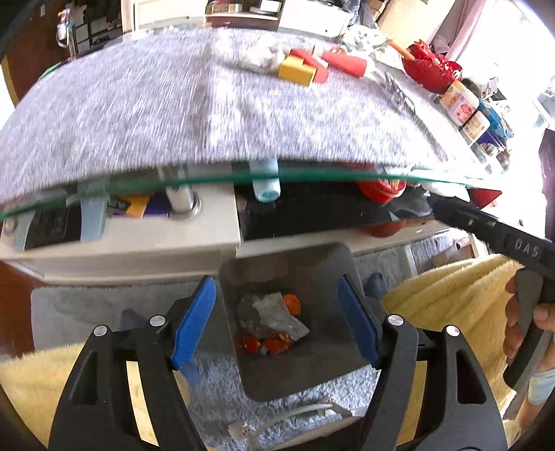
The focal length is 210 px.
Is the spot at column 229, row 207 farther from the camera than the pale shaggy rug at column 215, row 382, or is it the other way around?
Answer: The more distant is the pale shaggy rug at column 215, row 382.
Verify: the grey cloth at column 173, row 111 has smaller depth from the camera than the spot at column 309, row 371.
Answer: yep
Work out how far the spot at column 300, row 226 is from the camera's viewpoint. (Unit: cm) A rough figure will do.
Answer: Its depth is about 33 centimeters.
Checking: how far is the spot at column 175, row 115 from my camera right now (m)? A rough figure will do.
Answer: It's about 0.15 meters away.
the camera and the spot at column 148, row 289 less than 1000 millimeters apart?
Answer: yep
